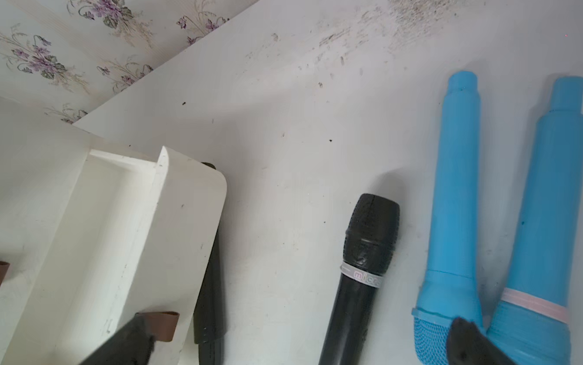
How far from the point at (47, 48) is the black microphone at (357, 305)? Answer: In the real scene, the black microphone at (357, 305) and the point at (47, 48) are separated by 728 mm, point to point.
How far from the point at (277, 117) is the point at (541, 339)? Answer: In the real scene, the point at (541, 339) and the point at (277, 117) are separated by 326 mm, point to point.
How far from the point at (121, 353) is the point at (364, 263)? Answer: In the real scene, the point at (364, 263) and the point at (121, 353) are separated by 205 mm, point to point.
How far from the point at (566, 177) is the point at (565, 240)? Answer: In the real scene, the point at (565, 240) and the point at (566, 177) are separated by 43 mm, point to point.
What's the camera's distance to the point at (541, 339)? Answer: From where the picture was taken, the point at (541, 339) is about 192 mm away.
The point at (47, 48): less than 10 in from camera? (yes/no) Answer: no
